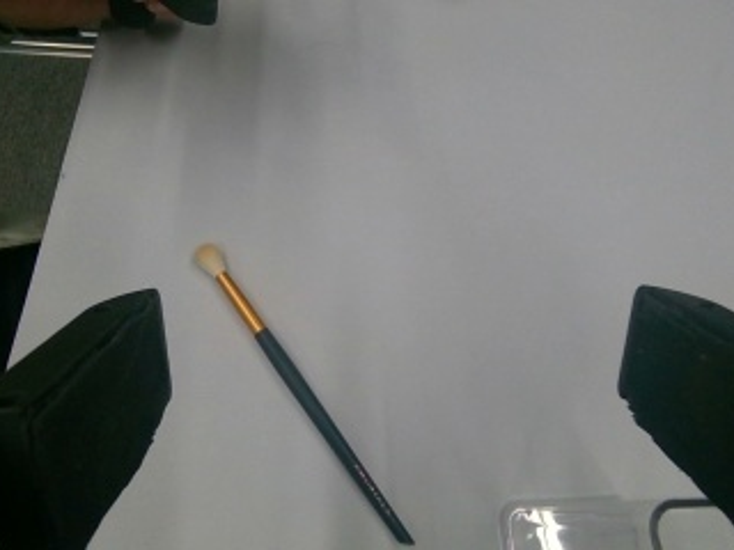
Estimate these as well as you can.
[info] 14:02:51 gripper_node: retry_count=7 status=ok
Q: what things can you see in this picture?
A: a makeup brush, a clear plastic item at the bottom edge, two dark gripper fingers and part of someone's arm, around a pale tabletop.
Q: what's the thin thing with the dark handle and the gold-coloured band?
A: it's a makeup brush.
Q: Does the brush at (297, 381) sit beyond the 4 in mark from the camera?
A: yes
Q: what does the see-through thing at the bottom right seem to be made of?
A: clear plastic
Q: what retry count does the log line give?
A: 7
